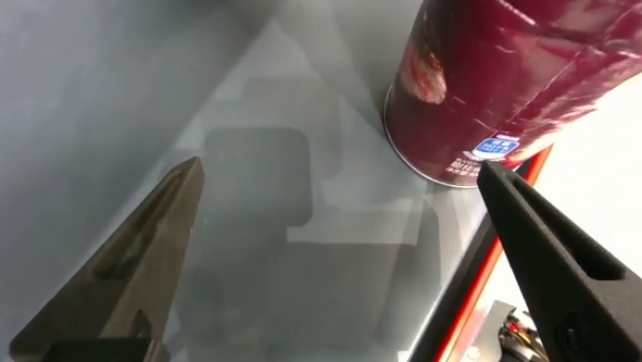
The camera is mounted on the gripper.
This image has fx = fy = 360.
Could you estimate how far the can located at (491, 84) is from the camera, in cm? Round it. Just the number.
10

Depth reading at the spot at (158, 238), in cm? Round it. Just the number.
9

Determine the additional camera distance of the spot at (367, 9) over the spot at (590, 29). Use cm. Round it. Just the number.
12

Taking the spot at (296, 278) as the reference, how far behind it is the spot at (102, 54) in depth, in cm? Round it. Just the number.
4

